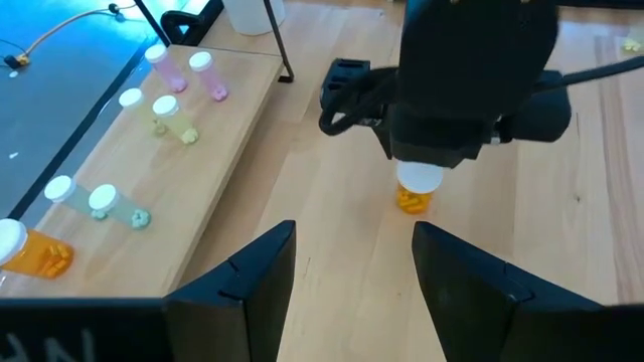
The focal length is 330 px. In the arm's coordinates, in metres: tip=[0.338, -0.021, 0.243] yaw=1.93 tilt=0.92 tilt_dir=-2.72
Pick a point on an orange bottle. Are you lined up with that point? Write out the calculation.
Orange bottle: at (415, 199)
Spot straight below the gripper: (356, 340)
Gap right in the image: about 0.070 m
Gap up in the image: about 0.132 m
Image right, in the arm's axes = (cos(yaw), sin(yaw)) = (cos(1.93), sin(1.93)) = (-0.352, 0.936)
Image up, in the arm's axes = (-sin(yaw), cos(yaw)) = (-0.936, -0.352)
Move = gap right * image right + gap up * image up = 0.070 * (-0.352, 0.936) + 0.132 * (-0.936, -0.352) = (-0.148, 0.019) m
Target = tip + move = (0.338, -0.021) + (-0.148, 0.019) = (0.190, -0.002) m
Distance to move = sqrt((-0.148)^2 + 0.019^2) = 0.149 m
Lined up (within 0.02 m)? 0.149 >= 0.02, so no
